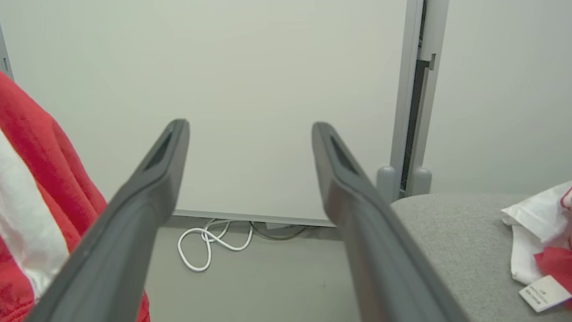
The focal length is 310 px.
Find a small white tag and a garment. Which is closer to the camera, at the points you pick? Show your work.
Small white tag: at (544, 293), depth ≈ 24.9 cm
Garment: at (4, 203), depth ≈ 14.7 cm
Compare the depths: 14.7 < 24.9
Closer: garment
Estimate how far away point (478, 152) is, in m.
0.682
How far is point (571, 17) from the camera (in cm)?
55.8
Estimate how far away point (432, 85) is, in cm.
65.1
